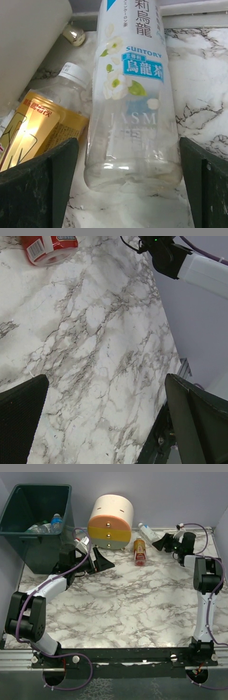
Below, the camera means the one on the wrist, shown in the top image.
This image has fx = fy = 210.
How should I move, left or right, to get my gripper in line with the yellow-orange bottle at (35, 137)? left
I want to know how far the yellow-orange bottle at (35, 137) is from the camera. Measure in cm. 18.5
